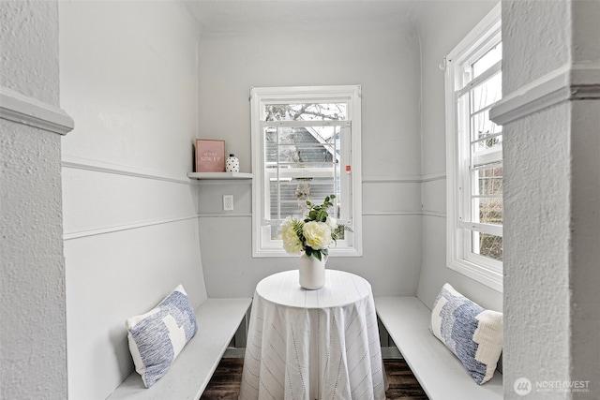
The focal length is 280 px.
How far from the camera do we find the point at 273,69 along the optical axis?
2.29 meters

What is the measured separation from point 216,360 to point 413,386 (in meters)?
1.30

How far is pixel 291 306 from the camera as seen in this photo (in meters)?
1.40

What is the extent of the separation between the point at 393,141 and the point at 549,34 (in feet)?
6.34

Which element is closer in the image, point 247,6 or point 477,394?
point 477,394

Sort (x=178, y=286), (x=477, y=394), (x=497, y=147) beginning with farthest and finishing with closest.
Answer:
(x=178, y=286) → (x=497, y=147) → (x=477, y=394)

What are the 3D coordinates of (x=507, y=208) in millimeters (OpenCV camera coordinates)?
(366, 15, 496)

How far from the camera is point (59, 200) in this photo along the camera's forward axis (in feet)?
1.55

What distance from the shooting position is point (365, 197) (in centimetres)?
229

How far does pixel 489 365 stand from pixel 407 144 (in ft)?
5.17

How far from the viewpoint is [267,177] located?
237 cm

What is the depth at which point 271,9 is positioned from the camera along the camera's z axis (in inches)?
81.7

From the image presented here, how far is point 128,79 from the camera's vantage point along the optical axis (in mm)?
1425

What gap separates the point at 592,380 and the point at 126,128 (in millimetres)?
1730

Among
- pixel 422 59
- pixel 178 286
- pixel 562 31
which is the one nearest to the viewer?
pixel 562 31

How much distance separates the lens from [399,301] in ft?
7.16

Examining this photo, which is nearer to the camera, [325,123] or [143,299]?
[143,299]

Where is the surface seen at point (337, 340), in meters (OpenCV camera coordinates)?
(0.18, 0.69, 1.38)

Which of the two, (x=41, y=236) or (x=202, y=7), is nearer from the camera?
(x=41, y=236)

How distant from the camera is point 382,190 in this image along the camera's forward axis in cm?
229

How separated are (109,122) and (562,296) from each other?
62.5 inches

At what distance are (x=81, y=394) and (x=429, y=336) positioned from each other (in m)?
1.68

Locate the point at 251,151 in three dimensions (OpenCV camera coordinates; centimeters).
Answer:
(-39, -40, 230)
